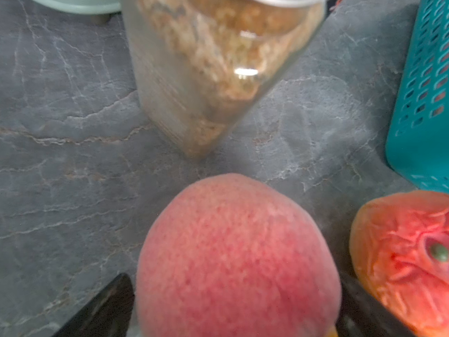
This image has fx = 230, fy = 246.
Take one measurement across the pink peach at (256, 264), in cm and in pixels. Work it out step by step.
Actual size ≈ 6.6 cm
Edges: (138, 264), (334, 264)
Apparent size = 334 - 138 = 196 px
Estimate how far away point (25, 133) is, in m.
0.115
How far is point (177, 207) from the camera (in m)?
0.083
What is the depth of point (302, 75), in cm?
17.3
